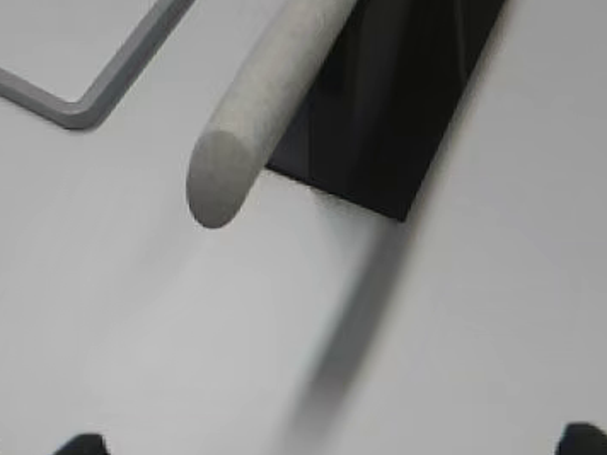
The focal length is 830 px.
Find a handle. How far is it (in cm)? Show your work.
Pixel: (258, 108)
Endpoints: (246, 60), (304, 93)
Span in the image = sqrt((304 - 246)^2 + (93 - 60)^2) = 67 px
Actual span: about 1.9 cm
Depth = focal length * actual span / span in the image = 830 * 1.9 / 67 = 23.5 cm
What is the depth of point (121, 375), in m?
0.36
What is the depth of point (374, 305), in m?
0.37
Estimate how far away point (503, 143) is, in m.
0.41
